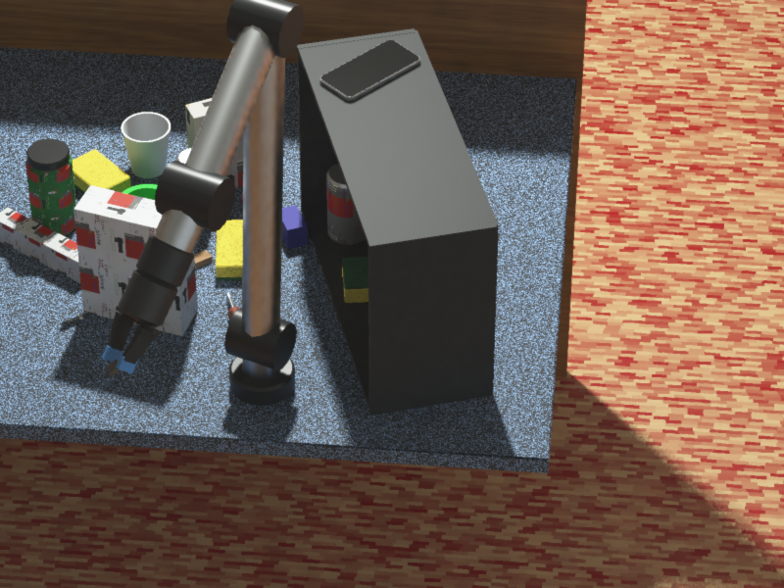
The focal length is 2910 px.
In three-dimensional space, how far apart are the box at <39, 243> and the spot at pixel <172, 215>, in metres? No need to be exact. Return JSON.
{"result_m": 0.8}
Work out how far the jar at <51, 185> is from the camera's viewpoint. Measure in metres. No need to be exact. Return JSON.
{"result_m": 4.5}
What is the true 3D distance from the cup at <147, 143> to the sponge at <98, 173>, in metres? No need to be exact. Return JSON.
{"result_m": 0.1}
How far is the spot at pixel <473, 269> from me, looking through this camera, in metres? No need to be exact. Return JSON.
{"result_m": 4.2}
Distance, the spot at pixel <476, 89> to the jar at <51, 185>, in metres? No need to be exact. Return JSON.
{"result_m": 0.8}
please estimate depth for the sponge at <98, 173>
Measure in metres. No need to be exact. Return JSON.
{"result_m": 4.7}
